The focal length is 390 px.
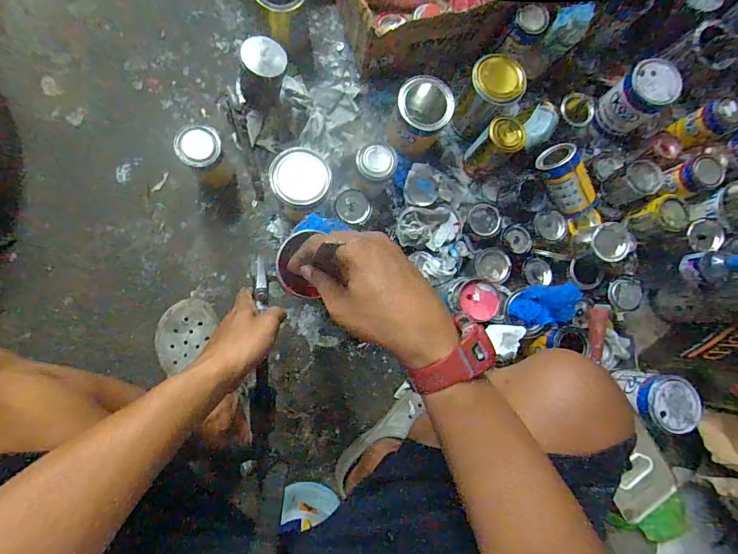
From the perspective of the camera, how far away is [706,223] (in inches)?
30.77

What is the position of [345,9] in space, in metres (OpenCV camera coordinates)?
(-0.052, -0.585, 0.851)

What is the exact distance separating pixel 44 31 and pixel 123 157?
0.950 ft

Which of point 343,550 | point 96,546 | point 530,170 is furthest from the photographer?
point 530,170

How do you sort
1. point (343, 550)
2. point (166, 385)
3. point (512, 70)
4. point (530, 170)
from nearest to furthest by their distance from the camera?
1. point (166, 385)
2. point (343, 550)
3. point (512, 70)
4. point (530, 170)

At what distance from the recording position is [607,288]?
76.9 centimetres

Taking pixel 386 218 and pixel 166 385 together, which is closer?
pixel 166 385

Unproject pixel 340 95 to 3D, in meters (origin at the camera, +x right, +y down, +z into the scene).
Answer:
(-0.061, -0.382, 0.822)

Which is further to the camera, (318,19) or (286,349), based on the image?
(318,19)

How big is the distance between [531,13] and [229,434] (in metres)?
0.918

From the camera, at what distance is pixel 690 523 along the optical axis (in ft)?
2.622

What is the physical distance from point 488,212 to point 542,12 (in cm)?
37.8

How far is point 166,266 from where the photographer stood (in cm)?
75.7

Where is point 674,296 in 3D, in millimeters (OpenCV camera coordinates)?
(628, 40, 800)

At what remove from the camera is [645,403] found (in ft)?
2.362

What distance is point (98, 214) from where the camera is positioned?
74.6 centimetres

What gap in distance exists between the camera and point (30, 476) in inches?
10.70

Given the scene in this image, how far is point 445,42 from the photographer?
0.784 metres

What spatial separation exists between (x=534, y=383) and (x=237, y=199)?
636 millimetres

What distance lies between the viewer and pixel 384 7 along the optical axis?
840 mm

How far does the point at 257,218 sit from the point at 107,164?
303 millimetres

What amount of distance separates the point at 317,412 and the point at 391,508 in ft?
1.141

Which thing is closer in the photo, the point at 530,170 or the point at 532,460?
the point at 532,460
